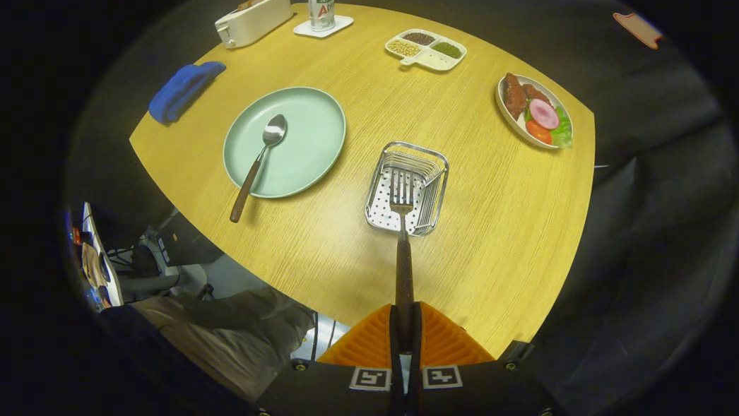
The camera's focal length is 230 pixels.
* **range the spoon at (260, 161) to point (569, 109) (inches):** 28.0
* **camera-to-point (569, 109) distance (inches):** 14.8
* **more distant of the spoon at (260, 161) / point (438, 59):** point (438, 59)
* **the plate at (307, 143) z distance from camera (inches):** 13.7
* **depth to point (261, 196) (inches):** 12.2
